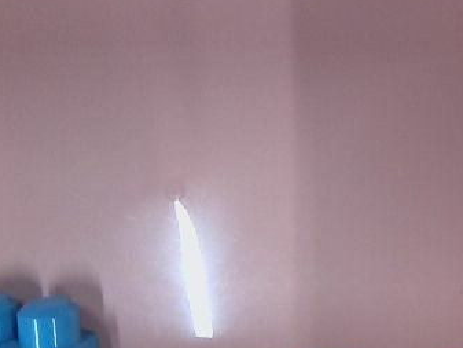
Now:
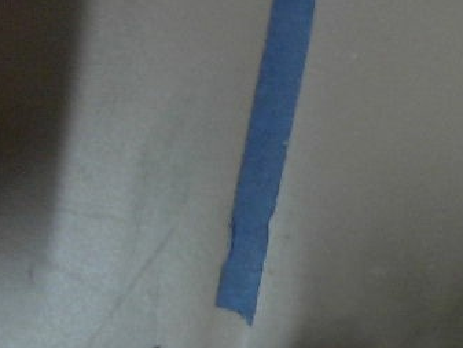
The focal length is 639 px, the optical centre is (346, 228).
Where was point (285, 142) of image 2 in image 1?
out of view
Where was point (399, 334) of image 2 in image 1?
out of view
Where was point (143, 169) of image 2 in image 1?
out of view
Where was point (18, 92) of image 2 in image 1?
out of view
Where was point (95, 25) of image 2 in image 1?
out of view
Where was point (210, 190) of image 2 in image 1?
out of view
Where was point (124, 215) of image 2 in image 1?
out of view
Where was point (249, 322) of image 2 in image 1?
out of view
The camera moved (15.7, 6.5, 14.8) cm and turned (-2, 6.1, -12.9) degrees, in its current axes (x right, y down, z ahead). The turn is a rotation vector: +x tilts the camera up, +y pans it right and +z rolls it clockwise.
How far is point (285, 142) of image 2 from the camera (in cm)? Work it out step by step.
In image 1: out of view, so can't triangulate
Depth ≈ 15.2 cm
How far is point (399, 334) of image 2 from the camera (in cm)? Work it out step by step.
In image 1: out of view, so can't triangulate
Depth ≈ 15.9 cm
